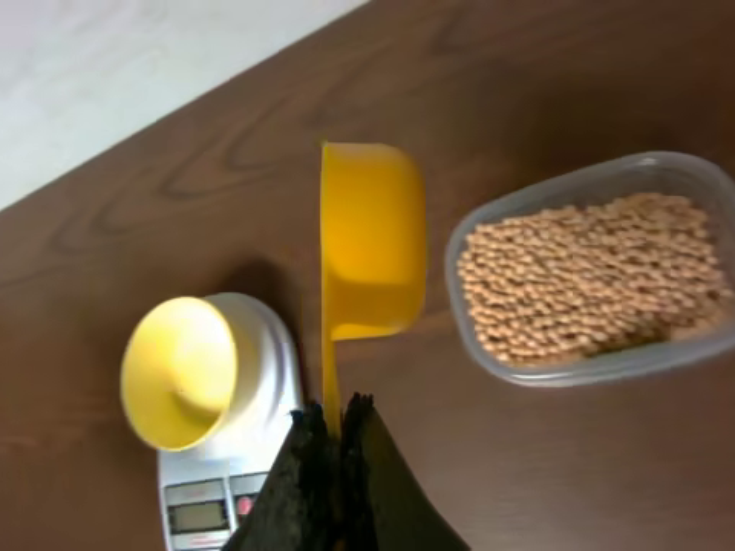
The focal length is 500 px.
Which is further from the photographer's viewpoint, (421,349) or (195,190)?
(195,190)

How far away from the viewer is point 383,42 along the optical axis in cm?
48.3

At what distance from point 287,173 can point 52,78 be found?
10.93 inches

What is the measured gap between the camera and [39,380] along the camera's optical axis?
1.846 ft

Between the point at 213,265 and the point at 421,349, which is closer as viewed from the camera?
the point at 421,349

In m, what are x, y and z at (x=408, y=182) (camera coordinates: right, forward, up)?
(0.010, 0.122, 0.022)

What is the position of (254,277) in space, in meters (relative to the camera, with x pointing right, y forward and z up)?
(-0.110, 0.475, -0.002)

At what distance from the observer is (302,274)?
0.45 m

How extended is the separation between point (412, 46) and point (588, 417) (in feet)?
1.15

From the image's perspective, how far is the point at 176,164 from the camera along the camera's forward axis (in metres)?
0.56

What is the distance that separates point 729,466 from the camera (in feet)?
1.01

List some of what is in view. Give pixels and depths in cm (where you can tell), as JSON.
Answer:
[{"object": "clear tub", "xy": [573, 368]}, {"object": "yellow scoop", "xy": [371, 230], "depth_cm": 11.4}, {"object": "bowl", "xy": [178, 372], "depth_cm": 42.9}]

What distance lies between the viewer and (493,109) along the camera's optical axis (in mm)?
422

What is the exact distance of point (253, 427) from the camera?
398 millimetres

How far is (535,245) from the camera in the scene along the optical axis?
1.053 feet

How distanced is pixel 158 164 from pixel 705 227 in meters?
0.53

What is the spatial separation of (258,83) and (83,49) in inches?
7.04

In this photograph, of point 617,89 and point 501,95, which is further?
point 501,95
